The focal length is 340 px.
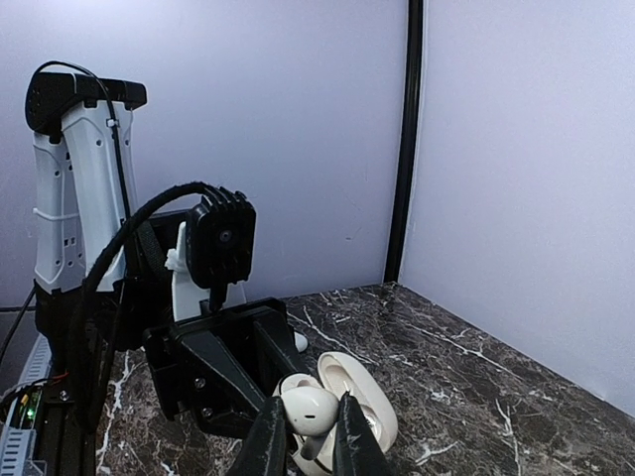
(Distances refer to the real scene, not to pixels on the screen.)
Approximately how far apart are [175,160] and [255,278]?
31.5 centimetres

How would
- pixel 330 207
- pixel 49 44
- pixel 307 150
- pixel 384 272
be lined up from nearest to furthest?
pixel 49 44 < pixel 307 150 < pixel 330 207 < pixel 384 272

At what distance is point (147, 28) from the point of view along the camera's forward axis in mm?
519

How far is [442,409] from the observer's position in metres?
0.412

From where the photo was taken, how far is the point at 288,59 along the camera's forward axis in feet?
2.181

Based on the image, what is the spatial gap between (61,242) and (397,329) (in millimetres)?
586

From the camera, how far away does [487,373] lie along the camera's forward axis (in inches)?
19.25

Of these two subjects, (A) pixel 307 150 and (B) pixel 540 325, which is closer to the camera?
(B) pixel 540 325

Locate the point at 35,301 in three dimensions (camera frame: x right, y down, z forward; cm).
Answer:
(-56.2, 13.0, 53.6)

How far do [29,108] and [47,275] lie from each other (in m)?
0.198

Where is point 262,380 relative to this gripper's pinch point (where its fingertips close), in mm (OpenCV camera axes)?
(-29, 38, 109)

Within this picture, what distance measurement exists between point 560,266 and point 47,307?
815 mm

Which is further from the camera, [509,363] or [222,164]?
[222,164]

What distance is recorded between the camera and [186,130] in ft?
2.007

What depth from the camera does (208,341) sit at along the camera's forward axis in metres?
0.177

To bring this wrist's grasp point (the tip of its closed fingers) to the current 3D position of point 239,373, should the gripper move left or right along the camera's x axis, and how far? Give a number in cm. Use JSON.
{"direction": "left", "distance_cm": 3.5}

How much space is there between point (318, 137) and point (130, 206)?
532 millimetres

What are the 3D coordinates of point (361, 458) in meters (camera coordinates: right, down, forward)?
(0.012, 0.047, 0.062)

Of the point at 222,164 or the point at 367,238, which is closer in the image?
the point at 222,164

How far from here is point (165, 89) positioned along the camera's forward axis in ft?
1.877

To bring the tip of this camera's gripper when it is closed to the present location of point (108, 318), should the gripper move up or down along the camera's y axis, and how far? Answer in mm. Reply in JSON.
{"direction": "down", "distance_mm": 23}

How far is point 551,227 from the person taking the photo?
0.523 meters

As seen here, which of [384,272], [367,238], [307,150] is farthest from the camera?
[384,272]

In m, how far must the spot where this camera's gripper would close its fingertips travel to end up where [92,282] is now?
0.113

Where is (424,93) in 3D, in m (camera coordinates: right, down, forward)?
(0.301, -0.377, 0.794)

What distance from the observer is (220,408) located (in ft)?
0.583

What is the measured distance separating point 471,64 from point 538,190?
33.0cm
